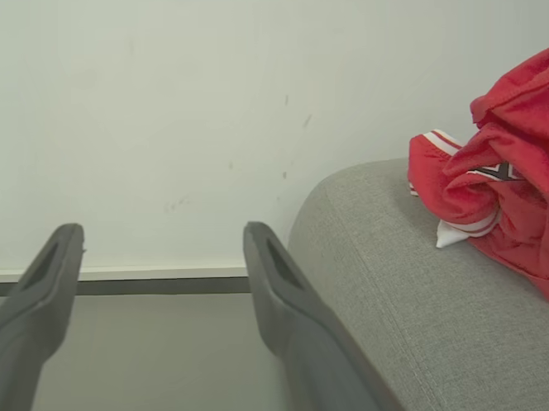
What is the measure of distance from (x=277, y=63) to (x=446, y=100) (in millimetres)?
260

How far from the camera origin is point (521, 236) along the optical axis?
1.059ft

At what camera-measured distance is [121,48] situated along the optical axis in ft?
1.914

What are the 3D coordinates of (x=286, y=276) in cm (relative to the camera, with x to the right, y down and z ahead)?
(0.3, 1.7, 9.9)

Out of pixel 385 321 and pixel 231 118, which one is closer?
pixel 385 321

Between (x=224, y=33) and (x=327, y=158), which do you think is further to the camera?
(x=327, y=158)

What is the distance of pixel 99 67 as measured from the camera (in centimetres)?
59.1

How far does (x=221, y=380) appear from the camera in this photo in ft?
2.108

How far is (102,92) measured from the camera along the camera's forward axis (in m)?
0.608

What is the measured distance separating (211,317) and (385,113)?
46.5 centimetres

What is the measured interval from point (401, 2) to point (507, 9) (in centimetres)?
14.4

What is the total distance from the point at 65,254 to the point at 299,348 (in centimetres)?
5.9

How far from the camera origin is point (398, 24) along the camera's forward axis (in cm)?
62.2

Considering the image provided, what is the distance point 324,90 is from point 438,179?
30.1 cm

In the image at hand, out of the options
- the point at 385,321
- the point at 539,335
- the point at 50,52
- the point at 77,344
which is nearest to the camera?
the point at 539,335

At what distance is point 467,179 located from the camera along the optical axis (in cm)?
35.0

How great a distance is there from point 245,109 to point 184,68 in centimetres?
11.5

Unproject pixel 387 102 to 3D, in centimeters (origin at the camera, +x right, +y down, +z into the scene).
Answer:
(16.5, -15.5, 67.1)

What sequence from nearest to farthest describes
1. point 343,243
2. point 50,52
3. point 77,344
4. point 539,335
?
point 539,335 < point 343,243 < point 50,52 < point 77,344

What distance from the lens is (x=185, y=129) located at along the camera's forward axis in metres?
0.652

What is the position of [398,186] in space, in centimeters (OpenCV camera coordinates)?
(13.0, -2.0, 48.0)

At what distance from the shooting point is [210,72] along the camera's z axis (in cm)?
61.7

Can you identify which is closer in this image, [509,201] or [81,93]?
[509,201]
